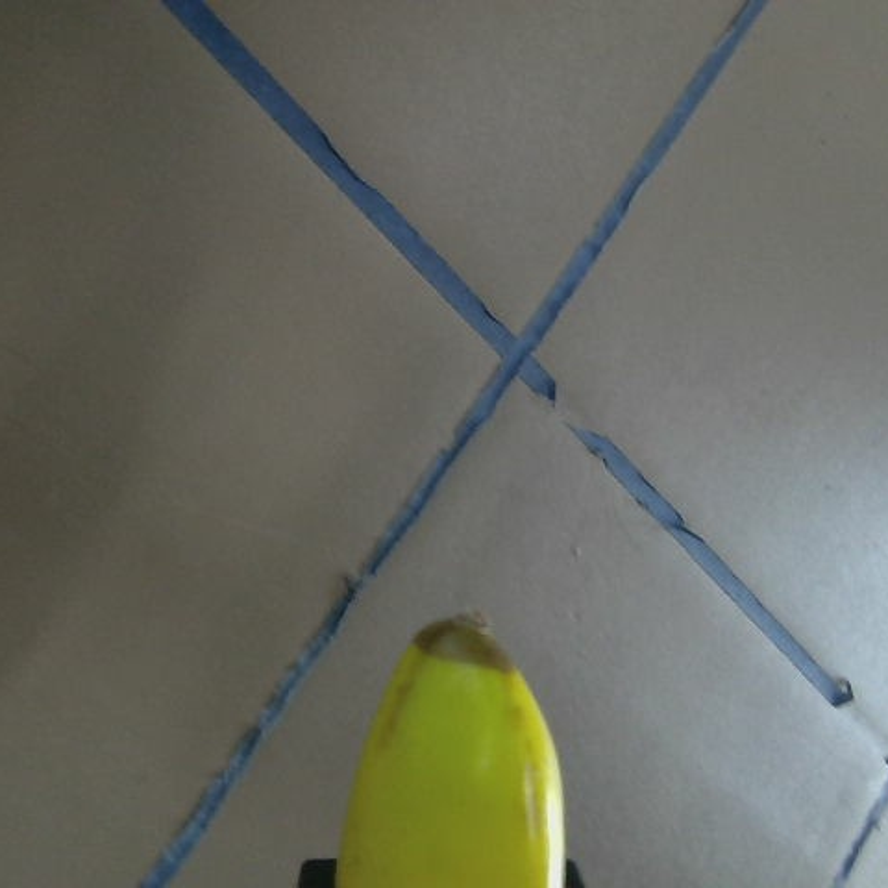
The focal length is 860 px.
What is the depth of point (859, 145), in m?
0.415
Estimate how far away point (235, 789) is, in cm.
31.2
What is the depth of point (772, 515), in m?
0.429
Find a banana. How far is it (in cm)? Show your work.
Location: (457, 785)
Edges: (363, 752), (554, 752)
Span in the image = 554 - 363 = 191 px
Physical span ≈ 3.3 cm
Distance from the camera = focal length × physical span / span in the image = 860 × 3.3 / 191 = 14.9 cm
